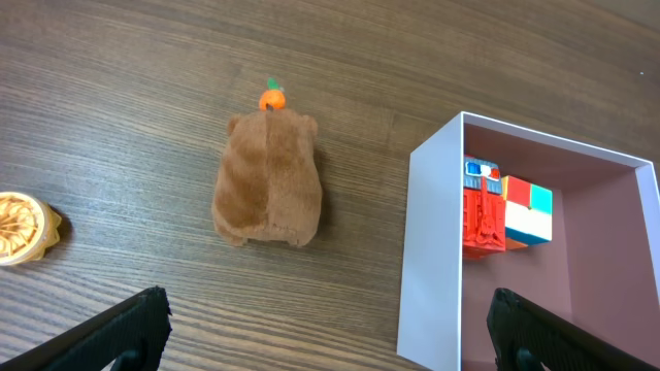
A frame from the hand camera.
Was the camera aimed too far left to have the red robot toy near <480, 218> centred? Yes
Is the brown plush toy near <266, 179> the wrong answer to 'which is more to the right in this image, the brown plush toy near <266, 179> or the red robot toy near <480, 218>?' Yes
